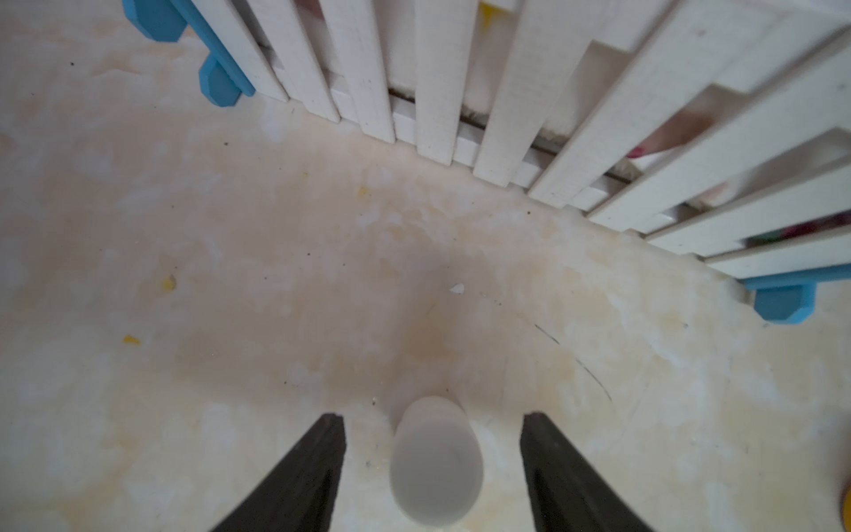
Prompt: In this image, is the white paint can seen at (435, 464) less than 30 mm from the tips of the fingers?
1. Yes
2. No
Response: 1.

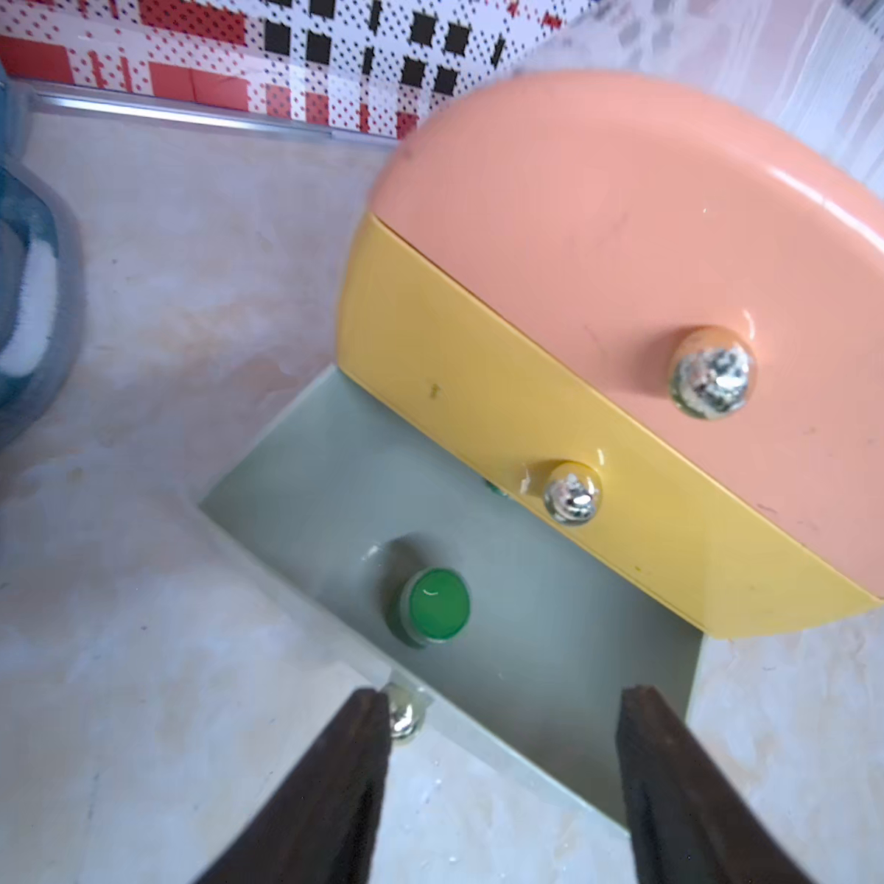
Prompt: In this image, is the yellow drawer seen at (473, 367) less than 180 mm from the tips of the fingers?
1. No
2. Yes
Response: 2.

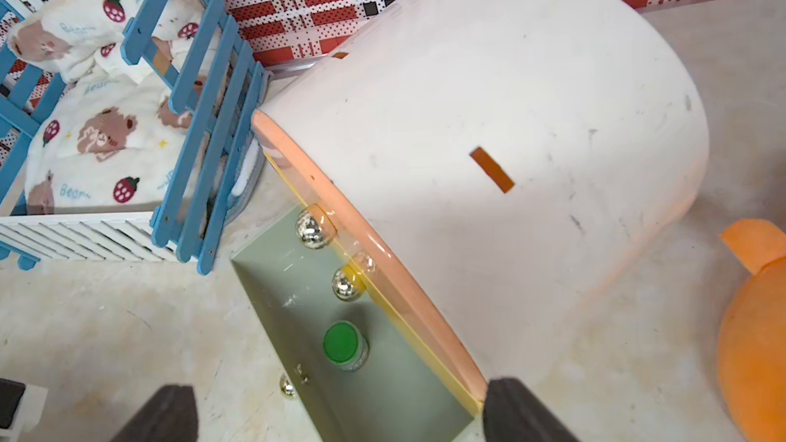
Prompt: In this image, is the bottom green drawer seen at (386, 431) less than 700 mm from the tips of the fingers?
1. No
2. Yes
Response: 2.

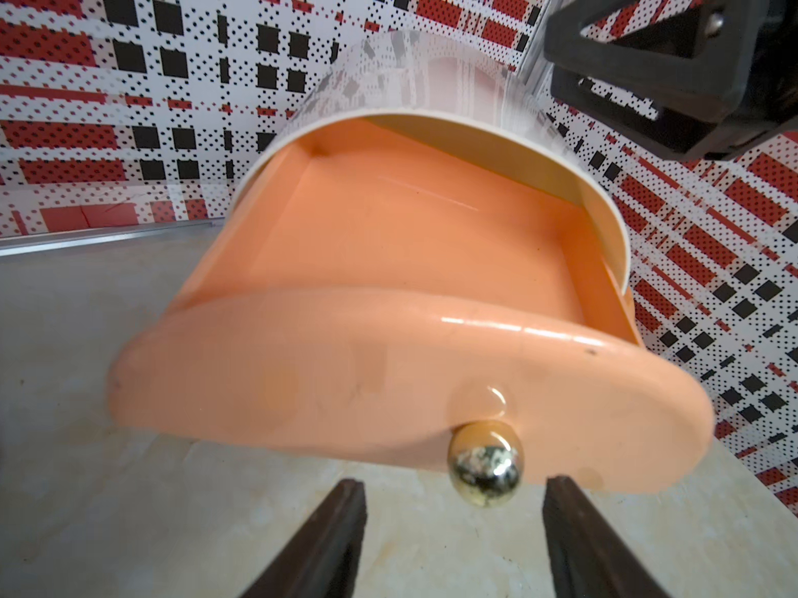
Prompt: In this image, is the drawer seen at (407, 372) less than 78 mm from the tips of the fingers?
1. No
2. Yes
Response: 2.

